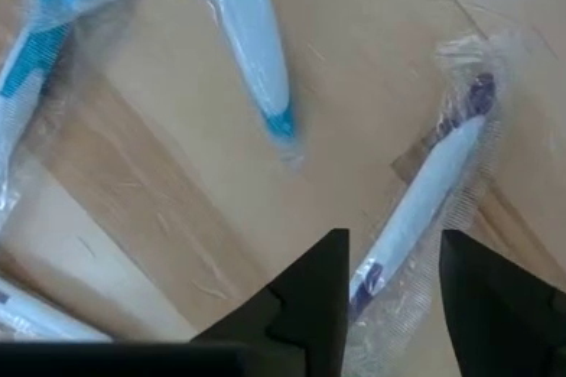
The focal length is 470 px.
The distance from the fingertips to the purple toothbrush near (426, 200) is 3.2 centimeters.
